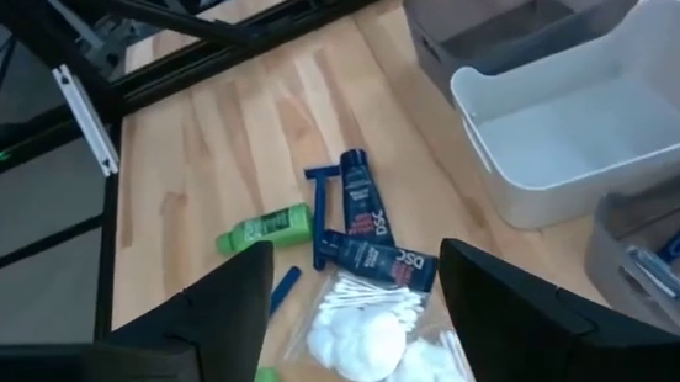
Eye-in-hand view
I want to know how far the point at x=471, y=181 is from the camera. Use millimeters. 386 mm
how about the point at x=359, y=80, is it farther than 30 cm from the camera Yes
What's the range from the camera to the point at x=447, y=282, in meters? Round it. 0.11 m
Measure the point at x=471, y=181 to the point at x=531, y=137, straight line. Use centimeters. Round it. 7 cm
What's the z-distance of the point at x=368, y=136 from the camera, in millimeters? 450 mm
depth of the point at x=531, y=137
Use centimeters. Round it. 39 cm
